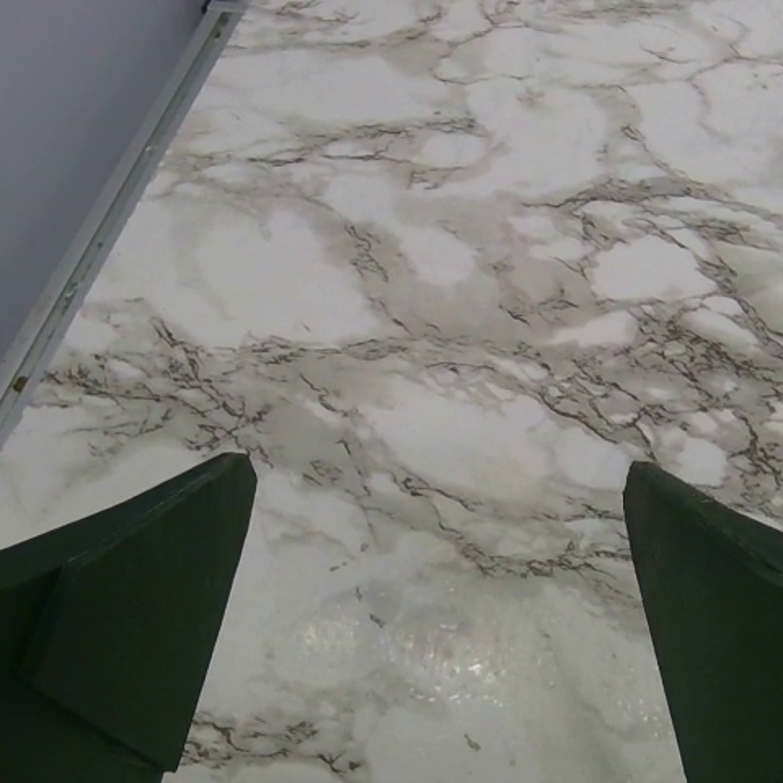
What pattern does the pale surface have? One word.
Marbled
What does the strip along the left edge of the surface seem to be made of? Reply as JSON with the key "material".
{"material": "metal"}
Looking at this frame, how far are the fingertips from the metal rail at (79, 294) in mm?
252
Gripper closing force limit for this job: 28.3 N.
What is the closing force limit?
28.3 N
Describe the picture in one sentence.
Two dark gripper fingers reach over an empty white surface with grey marble-like veining, with a metal strip and a plain bluish-grey area at the upper left.
